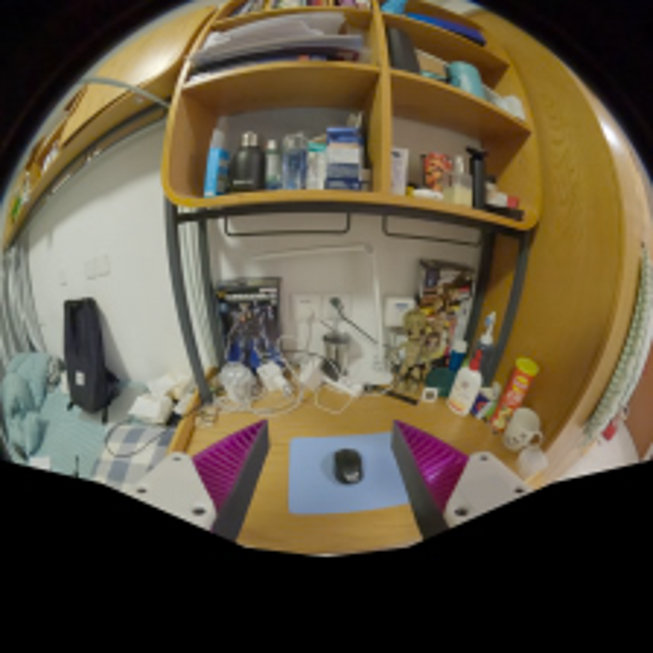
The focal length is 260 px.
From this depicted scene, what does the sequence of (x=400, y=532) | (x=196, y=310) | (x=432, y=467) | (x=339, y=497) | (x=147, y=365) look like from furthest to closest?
1. (x=147, y=365)
2. (x=196, y=310)
3. (x=339, y=497)
4. (x=400, y=532)
5. (x=432, y=467)

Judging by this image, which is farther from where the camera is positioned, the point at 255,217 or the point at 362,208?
the point at 255,217

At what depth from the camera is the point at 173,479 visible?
7.5cm

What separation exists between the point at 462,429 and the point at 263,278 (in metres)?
0.722

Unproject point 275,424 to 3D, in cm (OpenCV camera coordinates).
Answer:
(-13.7, 26.2, 63.6)

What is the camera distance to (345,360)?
0.772 metres

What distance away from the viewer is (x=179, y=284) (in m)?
0.521

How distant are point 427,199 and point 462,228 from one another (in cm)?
37.4

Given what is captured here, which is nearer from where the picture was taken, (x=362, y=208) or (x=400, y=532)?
(x=400, y=532)

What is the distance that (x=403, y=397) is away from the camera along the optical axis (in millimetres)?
723

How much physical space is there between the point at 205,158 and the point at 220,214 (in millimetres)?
175

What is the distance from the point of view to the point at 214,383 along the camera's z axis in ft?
2.416

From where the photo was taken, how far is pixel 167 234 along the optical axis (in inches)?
18.29

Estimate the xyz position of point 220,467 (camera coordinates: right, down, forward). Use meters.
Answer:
(-0.049, 0.065, 0.096)

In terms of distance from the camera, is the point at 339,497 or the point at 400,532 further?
the point at 339,497

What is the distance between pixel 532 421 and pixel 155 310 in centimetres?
127.5

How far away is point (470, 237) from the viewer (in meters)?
0.702

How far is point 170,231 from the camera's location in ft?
1.517

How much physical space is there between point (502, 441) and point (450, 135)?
3.003 ft

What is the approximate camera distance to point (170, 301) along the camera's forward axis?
2.557ft

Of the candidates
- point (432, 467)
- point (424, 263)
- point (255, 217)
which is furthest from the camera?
point (424, 263)

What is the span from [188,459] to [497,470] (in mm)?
138

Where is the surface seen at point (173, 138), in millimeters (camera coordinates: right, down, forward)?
(-304, -370, 321)
